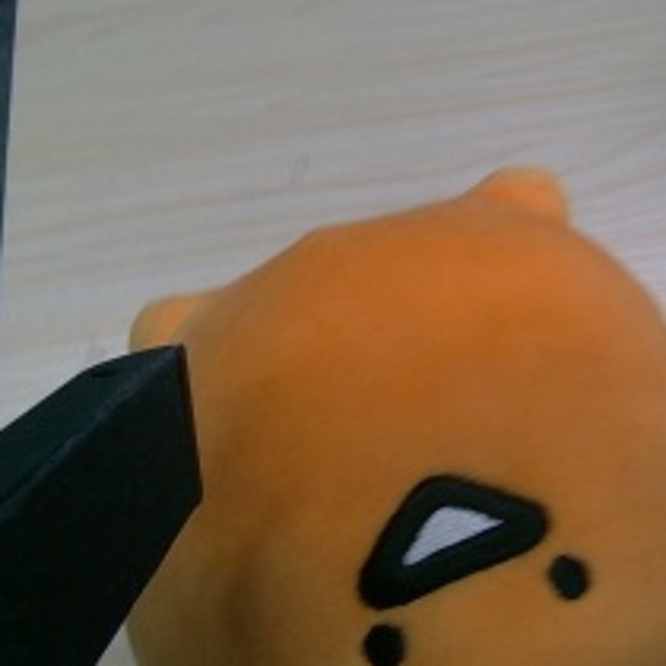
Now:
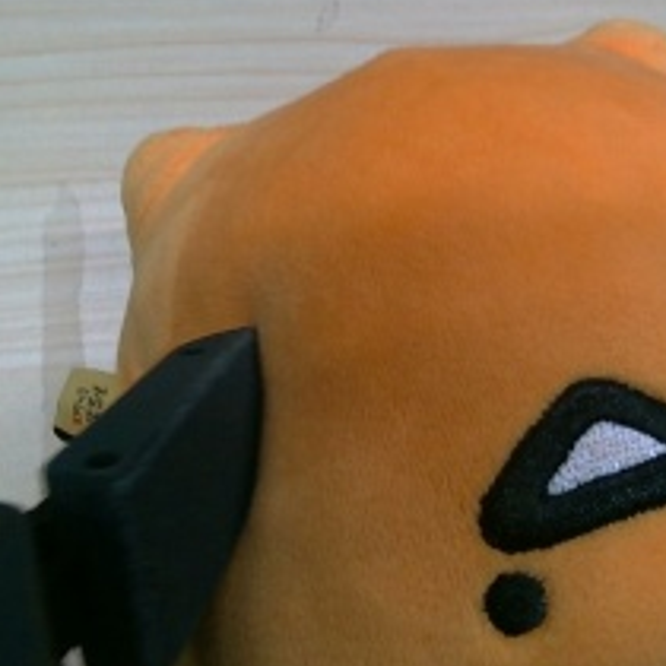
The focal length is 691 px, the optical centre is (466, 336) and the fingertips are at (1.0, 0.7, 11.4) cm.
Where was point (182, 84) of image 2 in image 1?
[183, 241]
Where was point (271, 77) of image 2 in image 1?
[256, 227]
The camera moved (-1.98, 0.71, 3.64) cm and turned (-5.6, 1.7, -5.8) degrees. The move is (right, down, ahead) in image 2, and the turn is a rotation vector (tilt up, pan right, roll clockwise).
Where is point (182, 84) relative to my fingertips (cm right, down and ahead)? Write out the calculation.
Match in image 1: (183, 241)
Lens distortion: small
With the camera's turn undone = (183, 241) rotated by (5.6, -1.7, 5.8) degrees = (168, 139)
Disparity in y = 139 - 84 = 55 px
Pixels from centre = 139 - 336 = -197 px
Depth = (focal length × move down - pixels from centre × move ahead) / disparity = (691 × 0.71 - (-197) × 3.64) / 55 = (490.61 - (-717.08)) / 55 = 1207.69 / 55 = 22.0 cm
Right of the camera = (x - centre x) × depth / focal length = (182 - 466) × 22.0 / 691 = -9.0 cm
Down from the camera = (y - centre y) × depth / focal length = (84 - 336) × 22.0 / 691 = -8.0 cm
From the fingertips = (right, down, depth) - fingertips = (-9.0, -8.0, 22.0) - (1.0, 0.7, 11.4) = (-10.0, -8.7, 10.6) cm
Would closing now pinch that exact spot? no
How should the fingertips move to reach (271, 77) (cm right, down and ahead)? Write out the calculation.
Match in image 1: (256, 227)
Lens distortion: small
With the camera's turn undone = (256, 227) rotated by (5.6, -1.7, 5.8) degrees = (244, 133)
Disparity in y = 133 - 77 = 56 px
Pixels from centre = 133 - 336 = -203 px
Depth = (focal length × move down - pixels from centre × move ahead) / disparity = (691 × 0.71 - (-203) × 3.64) / 56 = (490.61 - (-738.92)) / 56 = 1229.53 / 56 = 22.0 cm
Right of the camera = (x - centre x) × depth / focal length = (271 - 466) × 22.0 / 691 = -6.2 cm
Down from the camera = (y - centre y) × depth / focal length = (77 - 336) × 22.0 / 691 = -8.2 cm
From the fingertips = (right, down, depth) - fingertips = (-6.2, -8.2, 22.0) - (1.0, 0.7, 11.4) = (-7.2, -8.9, 10.6) cm
Would closing now pinch that exact spot? no
